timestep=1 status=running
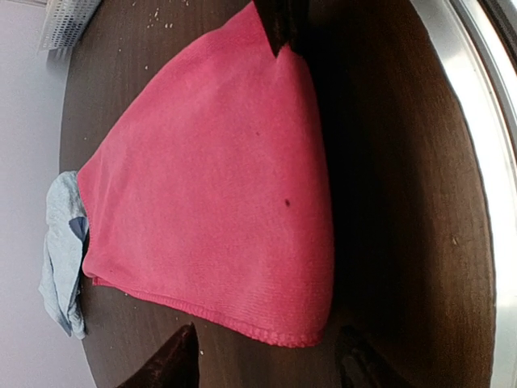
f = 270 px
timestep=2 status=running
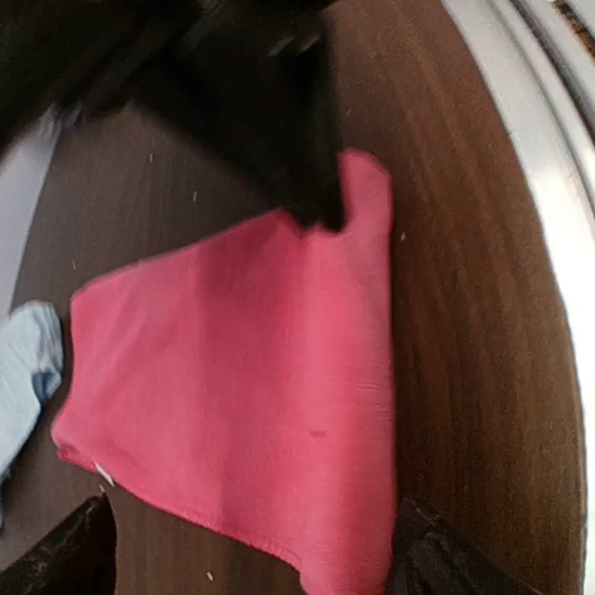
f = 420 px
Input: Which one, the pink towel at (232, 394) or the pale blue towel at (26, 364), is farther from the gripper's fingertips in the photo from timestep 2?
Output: the pale blue towel
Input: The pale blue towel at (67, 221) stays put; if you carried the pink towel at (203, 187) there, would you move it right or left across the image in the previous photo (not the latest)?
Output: left
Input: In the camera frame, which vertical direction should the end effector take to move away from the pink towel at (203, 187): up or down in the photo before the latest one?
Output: down
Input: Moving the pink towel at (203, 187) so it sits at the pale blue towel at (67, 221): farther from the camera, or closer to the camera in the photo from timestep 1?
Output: farther
